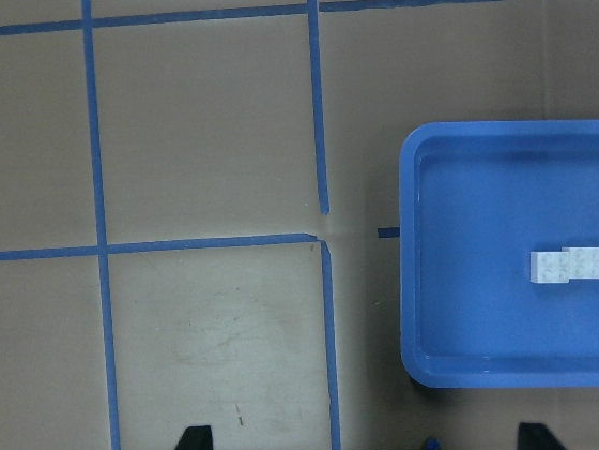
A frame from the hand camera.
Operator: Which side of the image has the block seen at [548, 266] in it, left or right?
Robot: right
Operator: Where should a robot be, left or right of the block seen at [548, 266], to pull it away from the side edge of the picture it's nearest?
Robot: left
